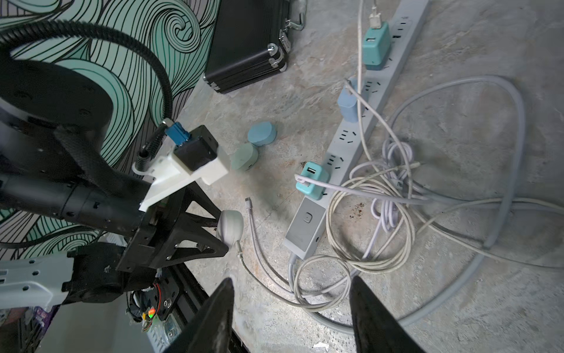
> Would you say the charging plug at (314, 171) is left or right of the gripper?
right
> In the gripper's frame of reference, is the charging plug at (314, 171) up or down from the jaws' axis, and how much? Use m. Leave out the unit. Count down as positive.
0.027
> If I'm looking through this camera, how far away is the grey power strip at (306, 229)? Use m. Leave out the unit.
0.293
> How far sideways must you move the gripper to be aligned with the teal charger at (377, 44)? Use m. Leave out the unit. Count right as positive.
0.123
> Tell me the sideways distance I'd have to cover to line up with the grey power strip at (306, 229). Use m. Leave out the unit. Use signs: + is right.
0.027
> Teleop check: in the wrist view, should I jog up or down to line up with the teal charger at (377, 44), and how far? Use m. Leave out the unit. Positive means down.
-0.116
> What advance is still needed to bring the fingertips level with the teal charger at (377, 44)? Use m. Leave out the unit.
0.263
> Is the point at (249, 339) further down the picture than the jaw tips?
yes
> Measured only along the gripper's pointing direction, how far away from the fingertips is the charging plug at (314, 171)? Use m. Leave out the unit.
0.179
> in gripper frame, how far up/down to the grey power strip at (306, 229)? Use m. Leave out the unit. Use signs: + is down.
0.111
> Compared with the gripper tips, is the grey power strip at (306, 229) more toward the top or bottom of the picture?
top
